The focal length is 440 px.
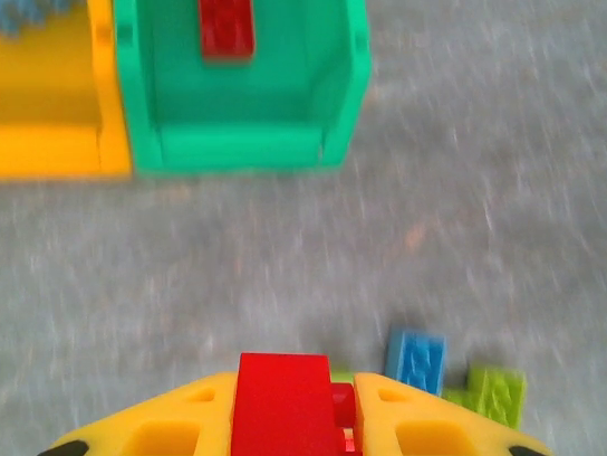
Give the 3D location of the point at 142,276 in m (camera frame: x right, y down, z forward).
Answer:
(-0.101, 0.030, 0.271)

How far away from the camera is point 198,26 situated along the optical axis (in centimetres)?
27.8

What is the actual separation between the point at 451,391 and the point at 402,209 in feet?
0.439

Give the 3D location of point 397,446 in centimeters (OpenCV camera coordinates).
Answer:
(1.4, 3.2, 6.3)

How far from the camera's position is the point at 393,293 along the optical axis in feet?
1.011

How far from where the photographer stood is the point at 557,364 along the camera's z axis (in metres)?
0.337

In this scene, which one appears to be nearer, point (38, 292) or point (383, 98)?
point (38, 292)

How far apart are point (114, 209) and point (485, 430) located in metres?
0.251

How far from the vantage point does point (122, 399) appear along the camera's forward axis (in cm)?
26.6

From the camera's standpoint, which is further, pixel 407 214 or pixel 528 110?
pixel 528 110

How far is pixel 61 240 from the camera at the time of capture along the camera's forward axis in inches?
10.25

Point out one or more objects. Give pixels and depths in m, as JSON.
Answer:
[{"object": "red lego", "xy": [286, 427], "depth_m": 0.074}]

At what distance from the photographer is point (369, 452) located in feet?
0.217

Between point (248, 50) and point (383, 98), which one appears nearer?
point (248, 50)

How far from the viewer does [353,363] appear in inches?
11.83

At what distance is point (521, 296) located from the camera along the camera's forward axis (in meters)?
0.332

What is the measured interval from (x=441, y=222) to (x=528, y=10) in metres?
0.179

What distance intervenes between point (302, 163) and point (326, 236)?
0.059 meters
